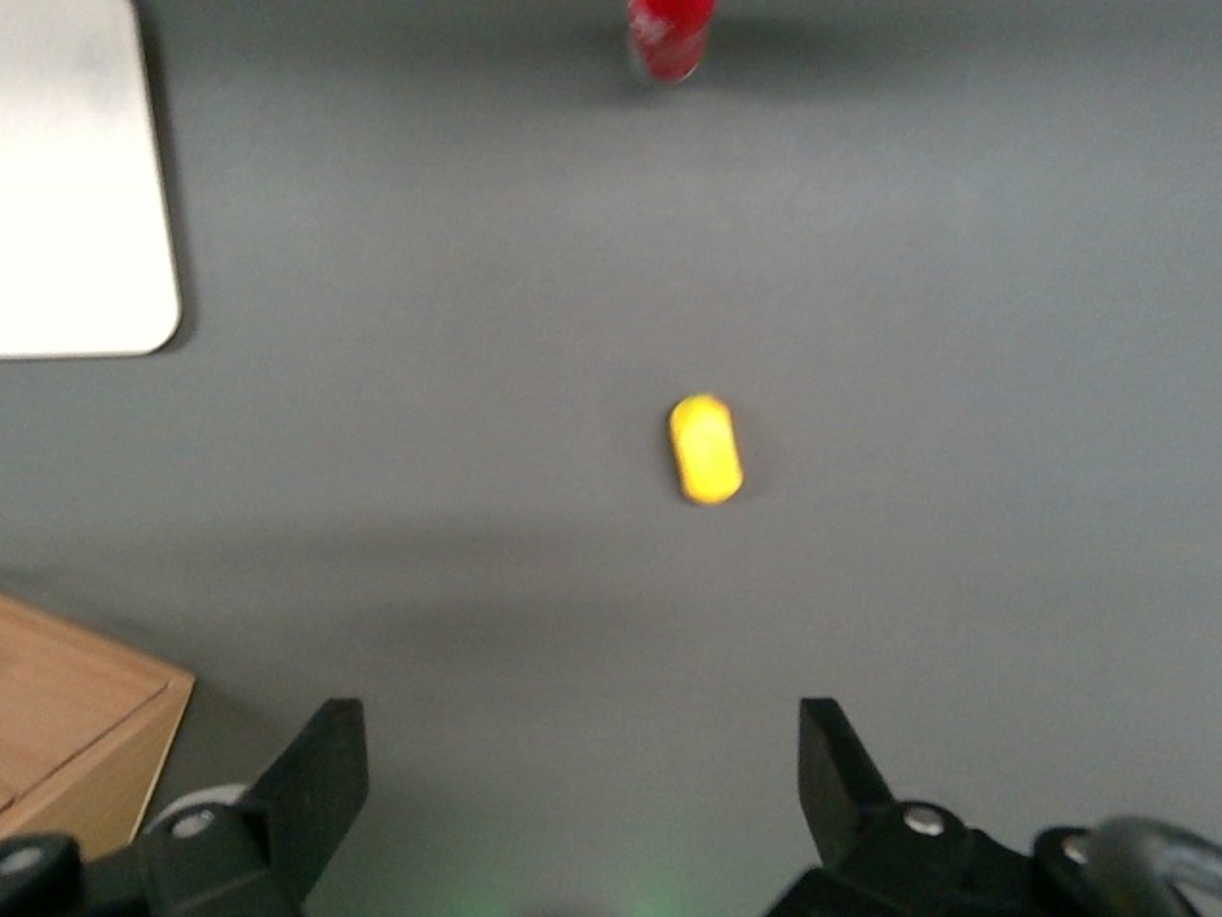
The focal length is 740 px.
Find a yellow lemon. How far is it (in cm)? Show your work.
Pixel: (707, 447)
Endpoints: (694, 395), (717, 503)
Size in the image = sqrt((717 - 694)**2 + (503 - 395)**2) = 110 px
Physical size ~ 8.3 cm
Depth = focal length * physical size / size in the image = 740 * 8.3 / 110 = 55.8 cm
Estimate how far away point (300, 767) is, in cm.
11.7
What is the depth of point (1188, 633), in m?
0.611
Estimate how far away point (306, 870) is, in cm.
11.6
